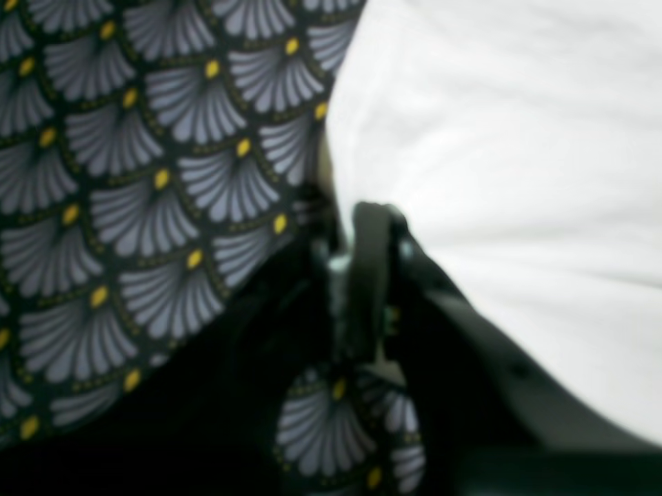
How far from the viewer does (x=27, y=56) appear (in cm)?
13.0

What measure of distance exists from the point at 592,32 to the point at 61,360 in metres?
0.203

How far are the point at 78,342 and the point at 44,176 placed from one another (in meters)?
0.053

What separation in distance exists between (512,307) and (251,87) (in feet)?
0.366

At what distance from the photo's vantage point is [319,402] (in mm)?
113

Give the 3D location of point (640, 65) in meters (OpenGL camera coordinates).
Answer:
(0.107, 0.063, -0.123)

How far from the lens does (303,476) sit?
110 millimetres

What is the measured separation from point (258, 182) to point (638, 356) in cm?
13.5

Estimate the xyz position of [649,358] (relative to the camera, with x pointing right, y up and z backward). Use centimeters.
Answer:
(10.2, -3.6, -11.3)

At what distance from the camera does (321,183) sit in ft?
0.399

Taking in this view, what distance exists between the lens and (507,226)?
0.117 meters

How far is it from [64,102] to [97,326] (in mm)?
73

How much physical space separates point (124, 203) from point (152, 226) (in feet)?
0.038

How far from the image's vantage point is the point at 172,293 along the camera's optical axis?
117 mm

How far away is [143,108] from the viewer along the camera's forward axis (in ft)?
0.410

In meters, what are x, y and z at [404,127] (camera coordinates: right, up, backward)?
(0.024, 0.039, -0.121)

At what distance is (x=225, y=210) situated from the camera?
0.121m

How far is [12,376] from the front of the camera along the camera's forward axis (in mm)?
114
